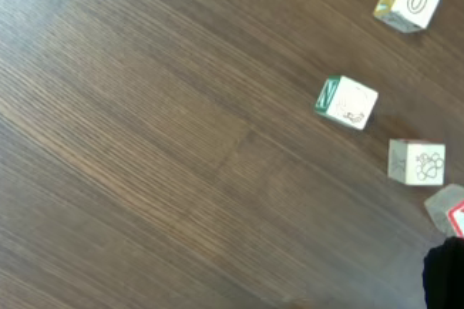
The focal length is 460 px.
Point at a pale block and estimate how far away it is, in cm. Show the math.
Position in the image: (346, 100)
Endpoints: (337, 120), (355, 82)
Size in pixels = sqrt((355 - 337)^2 + (120 - 82)^2) = 42 px
True size: about 3.0 cm
Distance = focal length * true size / size in pixels = 460 * 3.0 / 42 = 32.9 cm
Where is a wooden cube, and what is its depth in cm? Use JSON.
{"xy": [457, 207], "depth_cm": 34.3}
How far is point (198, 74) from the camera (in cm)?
34.6
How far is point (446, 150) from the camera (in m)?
0.373
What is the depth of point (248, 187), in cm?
35.3
